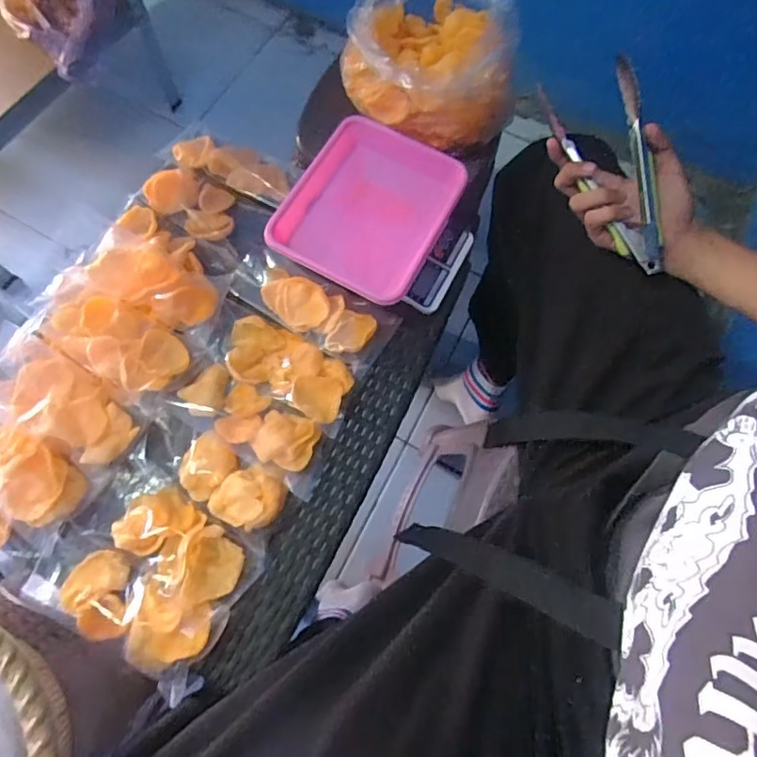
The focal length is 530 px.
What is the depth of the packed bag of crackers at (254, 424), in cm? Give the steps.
Endpoints: (176, 393), (315, 480)
True size ≈ 18.0 cm
Size in the image = sqrt((315 - 176)^2 + (480 - 393)^2) = 164 px
Distance = focal length * true size / size in the image = 530 * 18.0 / 164 = 58.2 cm
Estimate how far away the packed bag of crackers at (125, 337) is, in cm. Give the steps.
Endpoints: (55, 306), (183, 377)
True size ≈ 16.4 cm
Size in the image = sqrt((183 - 55)^2 + (377 - 306)^2) = 146 px
Distance = focal length * true size / size in the image = 530 * 16.4 / 146 = 59.5 cm
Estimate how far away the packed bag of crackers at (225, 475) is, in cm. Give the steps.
Endpoints: (184, 453), (278, 516)
True size ≈ 12.0 cm
Size in the image = sqrt((278 - 184)^2 + (516 - 453)^2) = 113 px
Distance = focal length * true size / size in the image = 530 * 12.0 / 113 = 56.3 cm
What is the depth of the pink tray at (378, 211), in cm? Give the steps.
Endpoints: (404, 135), (327, 280)
True size ≈ 20.5 cm
Size in the image = sqrt((404 - 327)^2 + (280 - 135)^2) = 164 px
Distance = focal length * true size / size in the image = 530 * 20.5 / 164 = 66.2 cm
